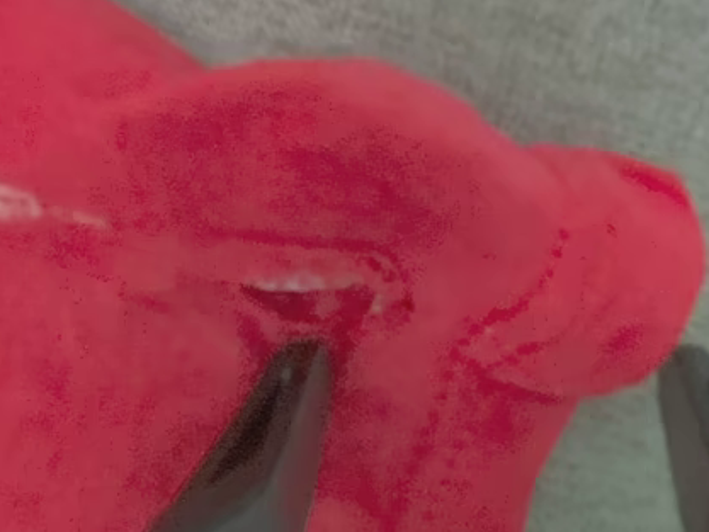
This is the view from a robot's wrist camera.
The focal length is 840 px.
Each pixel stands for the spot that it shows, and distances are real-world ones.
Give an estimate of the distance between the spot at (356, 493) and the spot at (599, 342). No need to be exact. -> 4 cm.
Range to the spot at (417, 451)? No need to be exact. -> 11 cm.
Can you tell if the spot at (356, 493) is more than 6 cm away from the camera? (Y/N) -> Y.
